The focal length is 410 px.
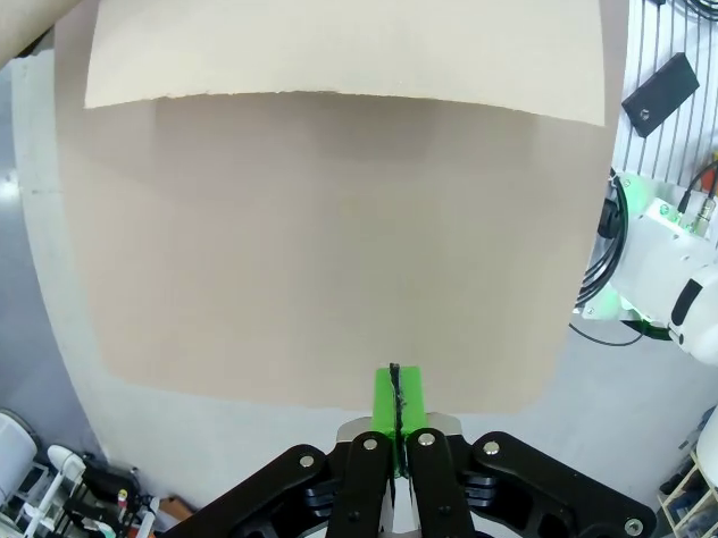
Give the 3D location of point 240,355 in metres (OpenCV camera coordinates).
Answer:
(-0.142, 0.104, 0.472)

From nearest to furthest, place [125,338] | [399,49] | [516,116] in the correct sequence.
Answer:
[399,49], [516,116], [125,338]

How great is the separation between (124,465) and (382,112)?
2.508 metres

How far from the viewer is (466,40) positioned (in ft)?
0.695

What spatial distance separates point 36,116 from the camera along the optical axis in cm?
115.8

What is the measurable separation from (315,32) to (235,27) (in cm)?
4.9

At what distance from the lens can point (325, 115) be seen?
354mm

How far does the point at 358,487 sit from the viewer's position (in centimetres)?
8.8

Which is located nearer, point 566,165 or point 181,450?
point 566,165

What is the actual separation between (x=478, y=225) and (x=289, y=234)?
7.42 inches

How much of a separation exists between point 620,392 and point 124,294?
1.995 metres

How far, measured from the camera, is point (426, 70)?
0.709 feet

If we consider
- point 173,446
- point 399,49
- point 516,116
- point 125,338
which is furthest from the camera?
point 173,446

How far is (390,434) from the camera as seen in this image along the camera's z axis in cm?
11.4

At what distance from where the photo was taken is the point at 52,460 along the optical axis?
197.3cm

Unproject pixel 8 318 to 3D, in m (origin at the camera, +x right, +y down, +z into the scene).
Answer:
(-1.811, 0.249, 1.560)

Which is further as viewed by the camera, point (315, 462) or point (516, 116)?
point (516, 116)

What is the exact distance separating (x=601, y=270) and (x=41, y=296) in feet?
6.748

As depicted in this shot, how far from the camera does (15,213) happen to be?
52.30 inches

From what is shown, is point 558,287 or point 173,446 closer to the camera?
point 558,287

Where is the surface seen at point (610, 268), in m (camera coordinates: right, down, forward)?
(0.360, -0.002, 0.515)

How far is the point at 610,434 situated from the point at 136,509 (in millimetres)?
2733

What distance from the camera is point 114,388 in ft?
5.522
